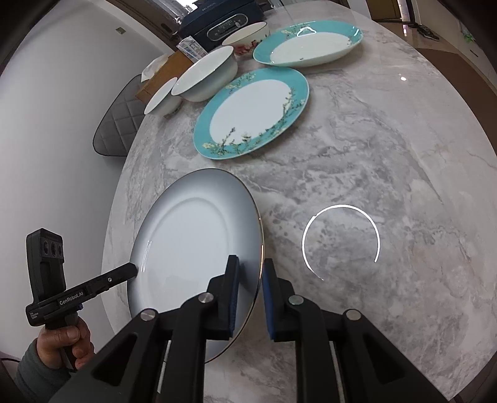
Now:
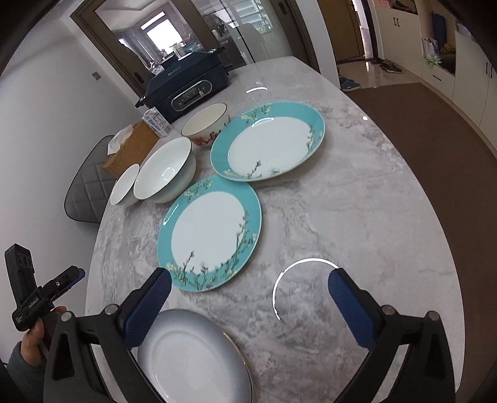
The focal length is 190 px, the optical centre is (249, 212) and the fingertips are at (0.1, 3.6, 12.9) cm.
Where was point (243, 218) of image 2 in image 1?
[289, 93]
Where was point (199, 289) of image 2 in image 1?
[240, 153]
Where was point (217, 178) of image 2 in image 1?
[260, 70]
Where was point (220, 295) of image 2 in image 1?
[262, 161]
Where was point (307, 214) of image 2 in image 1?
[354, 91]
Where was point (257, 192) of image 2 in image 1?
[303, 74]
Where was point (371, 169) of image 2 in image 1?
[409, 69]
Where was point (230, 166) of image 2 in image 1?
[274, 62]
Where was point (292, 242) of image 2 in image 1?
[341, 109]
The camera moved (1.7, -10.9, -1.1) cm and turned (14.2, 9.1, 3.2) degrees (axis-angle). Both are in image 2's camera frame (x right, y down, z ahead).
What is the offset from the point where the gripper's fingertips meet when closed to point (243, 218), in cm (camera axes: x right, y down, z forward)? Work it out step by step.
Same point in image 1: (289, 93)
Lens distortion: too large to triangulate
Depth by eye: about 25.7 cm
Right of the camera = (x - centre x) * depth / focal length = (243 - 249) * 25.7 / 190 = -0.8 cm
Down from the camera = (y - centre y) * depth / focal length = (218 - 212) * 25.7 / 190 = 0.8 cm
Offset = (right, down, depth) - fingertips = (-0.8, 0.8, 25.7) - (0.1, 3.6, 12.9) = (-0.9, -2.8, 12.8) cm
Is that point where the fingertips would close? no
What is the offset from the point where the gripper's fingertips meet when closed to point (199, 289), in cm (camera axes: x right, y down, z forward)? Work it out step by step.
Same point in image 1: (240, 153)
Lens distortion: too large to triangulate
Depth by eye: about 22.0 cm
Right of the camera: about -6.2 cm
Down from the camera: about 9.7 cm
Offset = (right, down, depth) - fingertips = (-6.2, 9.7, 22.0) - (0.1, 3.6, 12.9) = (-6.3, 6.1, 9.1) cm
Is that point where the fingertips would close? no
